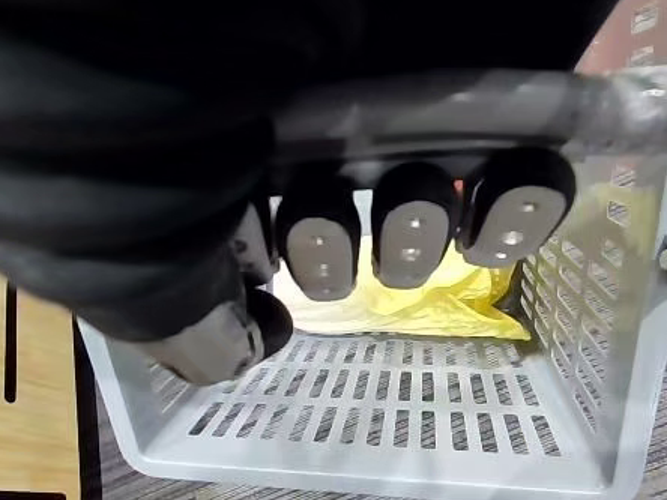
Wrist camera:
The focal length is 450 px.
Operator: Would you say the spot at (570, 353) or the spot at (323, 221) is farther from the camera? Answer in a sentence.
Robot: Out of the spot at (570, 353) and the spot at (323, 221), the one further from the camera is the spot at (570, 353).
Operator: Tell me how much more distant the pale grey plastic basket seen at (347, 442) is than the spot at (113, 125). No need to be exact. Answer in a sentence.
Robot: The depth of the pale grey plastic basket seen at (347, 442) exceeds that of the spot at (113, 125) by 211 millimeters.
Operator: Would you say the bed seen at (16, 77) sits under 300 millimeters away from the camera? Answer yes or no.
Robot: I can't tell, because I don't see any bed.
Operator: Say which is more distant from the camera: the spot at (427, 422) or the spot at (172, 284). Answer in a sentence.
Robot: Depth comparison of the spot at (427, 422) and the spot at (172, 284): the farther is the spot at (427, 422).
